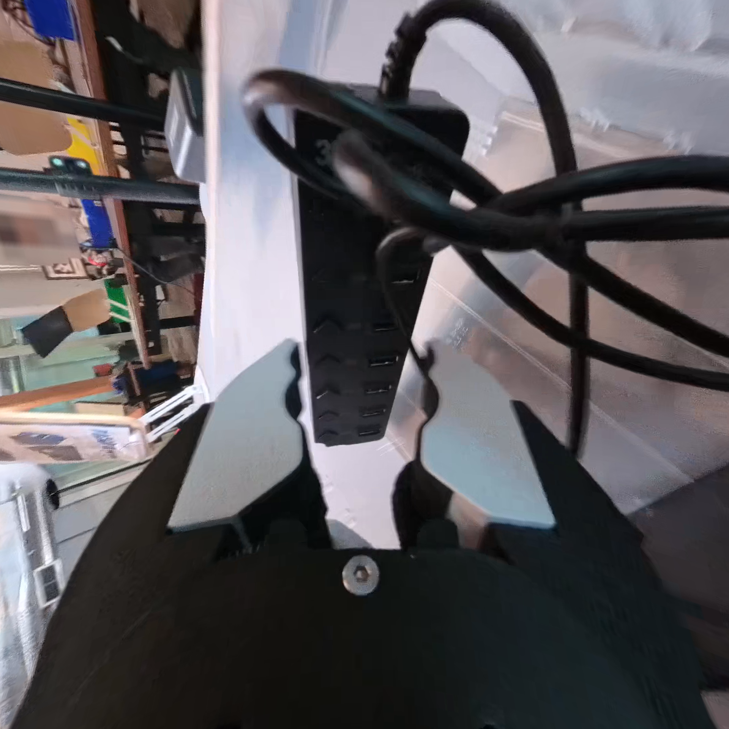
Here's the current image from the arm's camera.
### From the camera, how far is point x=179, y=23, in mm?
I'd say 2110 mm.

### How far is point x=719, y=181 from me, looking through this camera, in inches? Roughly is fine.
Depth: 2 in.

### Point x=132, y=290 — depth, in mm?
It's 1778 mm away.

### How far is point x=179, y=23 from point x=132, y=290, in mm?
It's about 1950 mm.

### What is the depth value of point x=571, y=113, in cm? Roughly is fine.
Approximately 10 cm.

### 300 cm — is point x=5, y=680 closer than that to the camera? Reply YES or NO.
NO.

